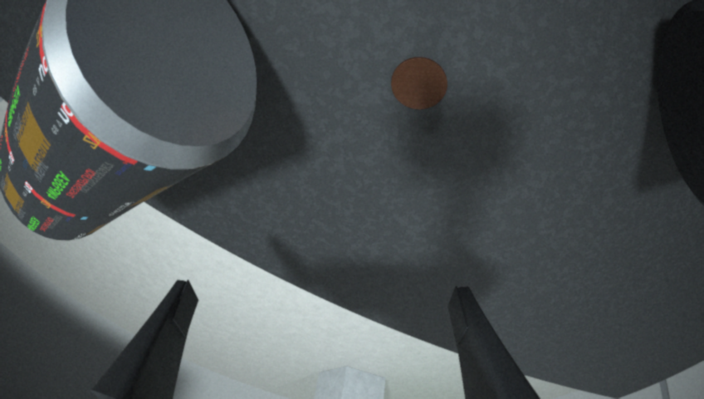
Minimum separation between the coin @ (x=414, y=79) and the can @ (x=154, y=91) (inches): 1.8
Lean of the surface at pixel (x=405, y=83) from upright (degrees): 90
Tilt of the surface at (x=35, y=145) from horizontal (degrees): 9
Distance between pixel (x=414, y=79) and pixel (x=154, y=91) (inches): 3.3
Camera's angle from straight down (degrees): 45
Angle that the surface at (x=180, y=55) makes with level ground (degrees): 90
